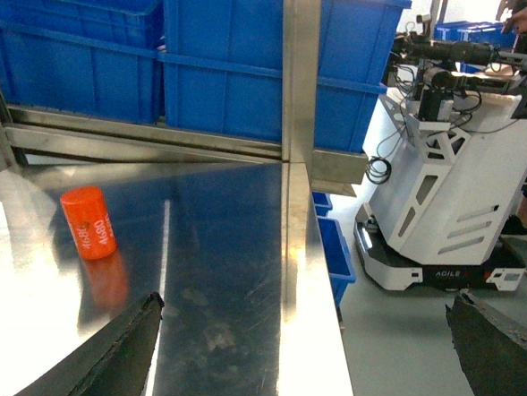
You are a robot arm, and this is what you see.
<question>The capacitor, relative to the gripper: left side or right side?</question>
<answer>My answer: left.</answer>
